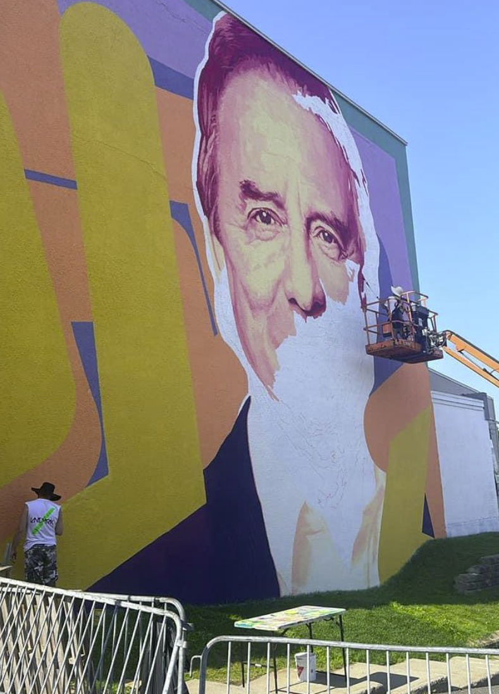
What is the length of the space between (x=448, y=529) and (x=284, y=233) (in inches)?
358

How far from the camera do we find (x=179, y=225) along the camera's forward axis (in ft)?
38.4

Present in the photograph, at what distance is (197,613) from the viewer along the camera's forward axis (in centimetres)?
967

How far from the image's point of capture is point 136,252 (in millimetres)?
10844

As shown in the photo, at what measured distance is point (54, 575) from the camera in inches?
318

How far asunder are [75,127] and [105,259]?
199 centimetres

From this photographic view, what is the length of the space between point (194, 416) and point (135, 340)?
63.4 inches

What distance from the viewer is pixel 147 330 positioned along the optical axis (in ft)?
35.1

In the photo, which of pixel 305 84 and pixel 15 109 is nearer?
pixel 15 109

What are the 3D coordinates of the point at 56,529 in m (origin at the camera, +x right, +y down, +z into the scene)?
(-2.23, 2.10, 8.19)

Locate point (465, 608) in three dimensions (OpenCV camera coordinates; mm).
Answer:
(3741, 4512, 12250)

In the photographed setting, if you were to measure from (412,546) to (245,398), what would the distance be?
6746mm

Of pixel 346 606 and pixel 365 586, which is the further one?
pixel 365 586

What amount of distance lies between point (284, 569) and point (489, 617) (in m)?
3.44

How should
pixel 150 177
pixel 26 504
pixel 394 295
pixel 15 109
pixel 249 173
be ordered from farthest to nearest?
pixel 394 295 > pixel 249 173 > pixel 150 177 > pixel 15 109 > pixel 26 504

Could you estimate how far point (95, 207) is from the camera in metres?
10.4

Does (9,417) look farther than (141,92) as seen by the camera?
No

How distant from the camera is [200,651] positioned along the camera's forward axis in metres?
8.00

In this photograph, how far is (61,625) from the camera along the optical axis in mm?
5402

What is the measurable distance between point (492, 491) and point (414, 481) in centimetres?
469

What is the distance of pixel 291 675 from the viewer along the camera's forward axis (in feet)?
25.5

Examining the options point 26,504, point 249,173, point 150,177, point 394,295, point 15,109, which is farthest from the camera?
point 394,295

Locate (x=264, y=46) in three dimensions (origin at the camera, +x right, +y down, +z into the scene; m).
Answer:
(0.30, -6.19, 14.60)
